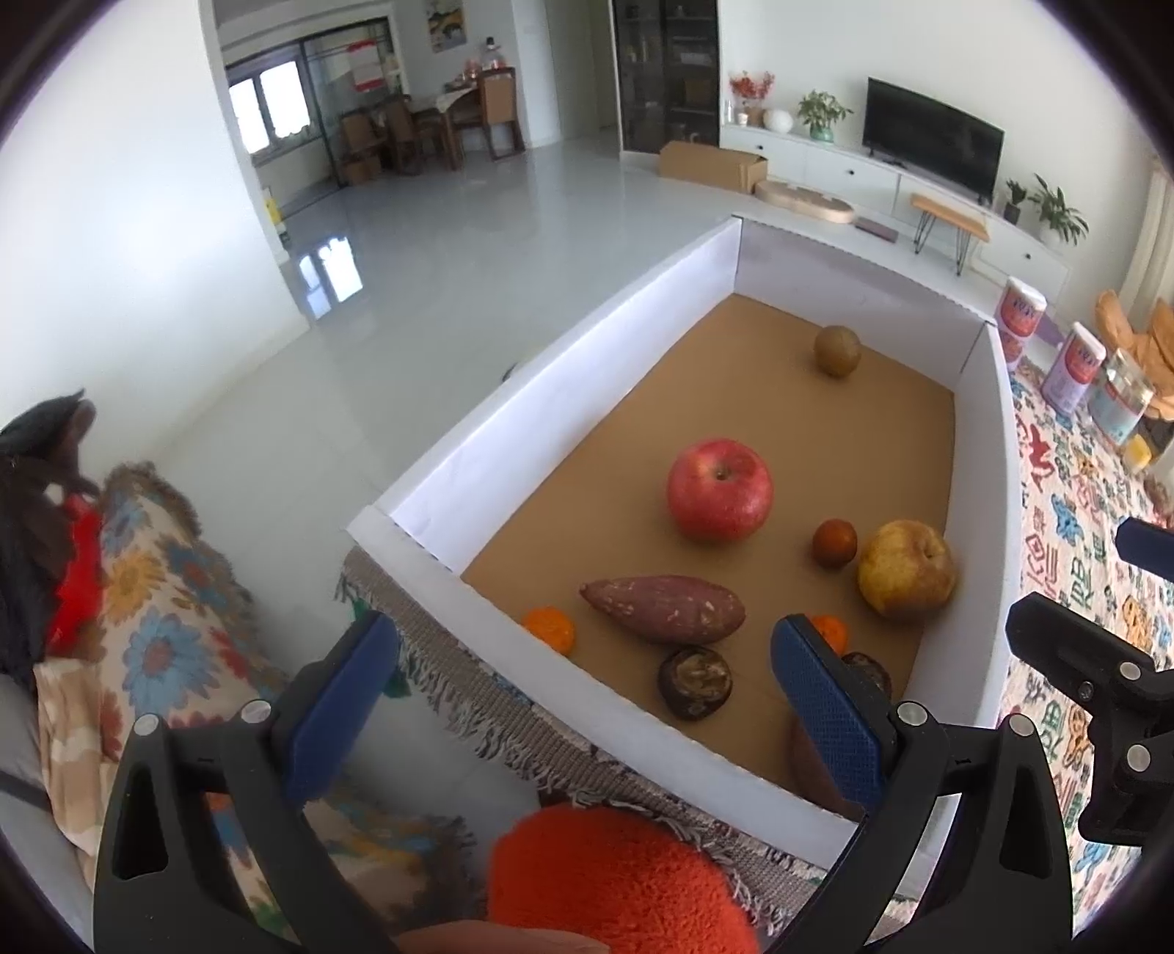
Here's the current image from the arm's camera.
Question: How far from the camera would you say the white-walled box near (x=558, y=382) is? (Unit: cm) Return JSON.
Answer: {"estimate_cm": 27.2}

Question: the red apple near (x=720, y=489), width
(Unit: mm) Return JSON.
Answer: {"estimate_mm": 61}

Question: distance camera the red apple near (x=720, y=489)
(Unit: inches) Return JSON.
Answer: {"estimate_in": 9.4}

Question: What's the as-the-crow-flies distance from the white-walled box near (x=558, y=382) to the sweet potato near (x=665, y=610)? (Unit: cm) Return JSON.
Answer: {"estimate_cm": 14.7}

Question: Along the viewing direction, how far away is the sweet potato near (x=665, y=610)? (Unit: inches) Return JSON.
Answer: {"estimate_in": 8.5}

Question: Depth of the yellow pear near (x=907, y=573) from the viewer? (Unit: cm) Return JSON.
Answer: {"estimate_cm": 19.7}

